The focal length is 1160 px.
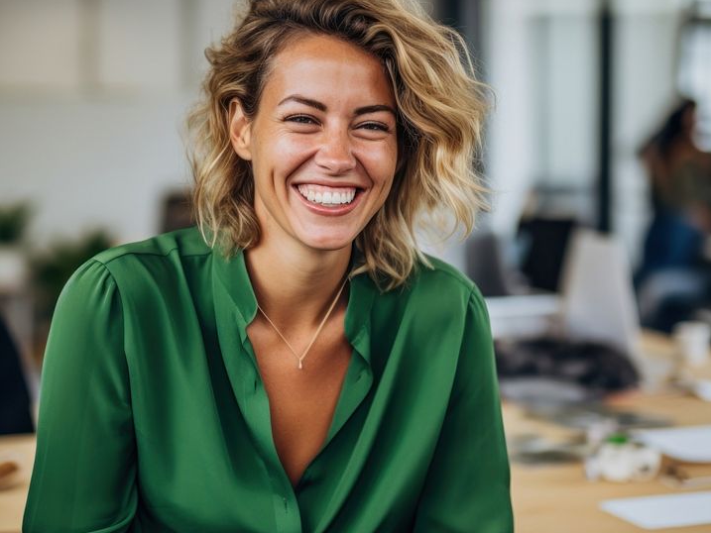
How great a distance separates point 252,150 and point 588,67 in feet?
15.7

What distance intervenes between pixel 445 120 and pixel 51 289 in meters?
4.53

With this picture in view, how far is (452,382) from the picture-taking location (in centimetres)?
173

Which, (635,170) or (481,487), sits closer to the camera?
(481,487)

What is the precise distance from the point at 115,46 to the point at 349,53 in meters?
5.68

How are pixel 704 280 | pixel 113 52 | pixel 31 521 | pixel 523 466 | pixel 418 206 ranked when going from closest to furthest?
pixel 31 521
pixel 418 206
pixel 523 466
pixel 704 280
pixel 113 52

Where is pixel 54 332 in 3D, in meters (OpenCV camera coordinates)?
(-0.41, 0.09, 1.56)

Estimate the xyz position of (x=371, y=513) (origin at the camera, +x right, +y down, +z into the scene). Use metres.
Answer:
(0.02, 0.35, 1.67)

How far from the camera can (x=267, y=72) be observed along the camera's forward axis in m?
1.66

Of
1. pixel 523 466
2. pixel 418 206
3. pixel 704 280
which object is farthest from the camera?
pixel 704 280

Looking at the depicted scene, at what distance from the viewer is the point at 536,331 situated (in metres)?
3.43

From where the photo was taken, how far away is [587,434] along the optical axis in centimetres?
242

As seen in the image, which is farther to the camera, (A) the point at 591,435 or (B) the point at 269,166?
(A) the point at 591,435

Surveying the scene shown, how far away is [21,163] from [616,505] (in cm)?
559

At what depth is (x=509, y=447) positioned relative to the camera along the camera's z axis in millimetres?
2341

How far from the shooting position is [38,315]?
21.1ft

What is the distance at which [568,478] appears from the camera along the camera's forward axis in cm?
215

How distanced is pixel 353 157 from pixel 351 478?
1.50 feet

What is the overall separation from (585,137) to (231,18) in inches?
184

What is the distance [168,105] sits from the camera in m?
7.18

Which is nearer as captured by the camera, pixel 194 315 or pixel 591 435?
pixel 194 315

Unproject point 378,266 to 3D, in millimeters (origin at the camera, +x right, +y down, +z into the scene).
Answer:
(35, -1, 1799)

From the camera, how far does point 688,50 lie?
5.23 m
